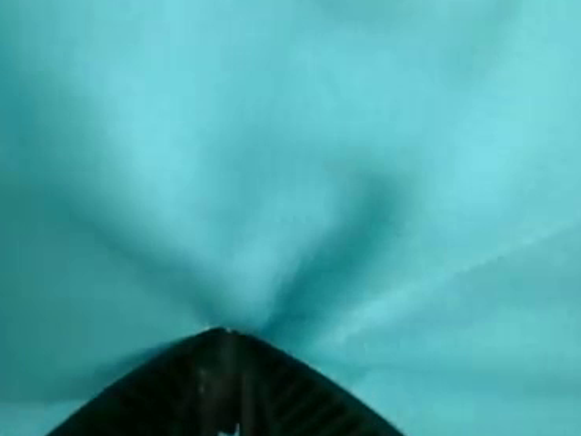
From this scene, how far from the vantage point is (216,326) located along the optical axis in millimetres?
136

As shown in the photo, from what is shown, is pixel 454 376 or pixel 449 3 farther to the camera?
pixel 454 376

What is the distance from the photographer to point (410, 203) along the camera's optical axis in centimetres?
12.9

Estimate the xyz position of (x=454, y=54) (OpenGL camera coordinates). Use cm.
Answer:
(2.6, 2.6, -11.6)

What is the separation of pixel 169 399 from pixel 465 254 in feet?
0.204

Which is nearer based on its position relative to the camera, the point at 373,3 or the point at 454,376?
the point at 373,3

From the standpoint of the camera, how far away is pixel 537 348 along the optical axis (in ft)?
0.490

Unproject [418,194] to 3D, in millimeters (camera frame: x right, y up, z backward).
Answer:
(23, 4, -128)

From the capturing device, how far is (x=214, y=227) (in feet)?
0.412

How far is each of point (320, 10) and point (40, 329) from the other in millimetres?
75

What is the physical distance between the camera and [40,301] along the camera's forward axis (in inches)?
4.97

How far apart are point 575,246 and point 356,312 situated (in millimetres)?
42

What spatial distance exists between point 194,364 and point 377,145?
0.048 m

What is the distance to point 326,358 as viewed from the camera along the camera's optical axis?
14.6 centimetres

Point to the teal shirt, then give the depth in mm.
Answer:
(271, 106), 116 mm

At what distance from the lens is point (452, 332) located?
0.146 meters

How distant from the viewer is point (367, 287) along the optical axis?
0.452 ft
